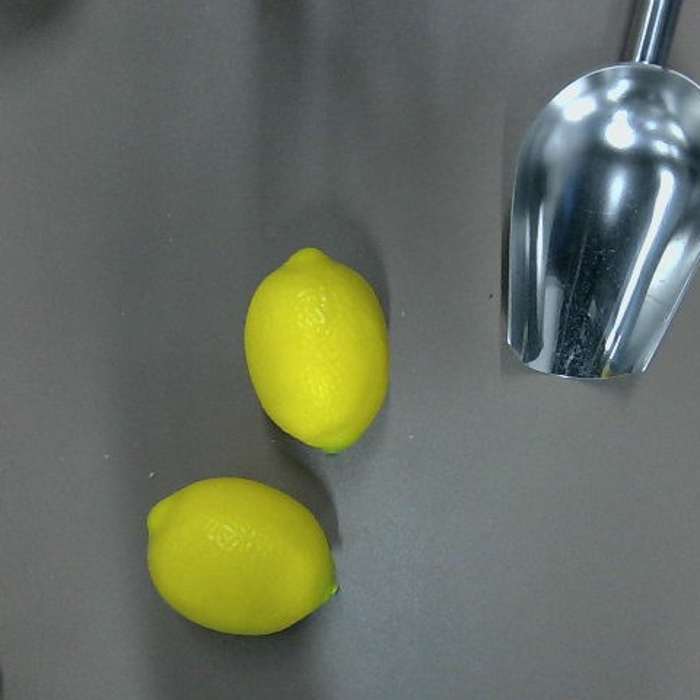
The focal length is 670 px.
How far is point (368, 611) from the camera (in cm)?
36.0
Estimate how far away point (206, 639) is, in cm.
35.9
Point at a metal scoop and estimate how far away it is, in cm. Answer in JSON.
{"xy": [623, 178], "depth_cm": 30.7}
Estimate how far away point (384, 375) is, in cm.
30.8
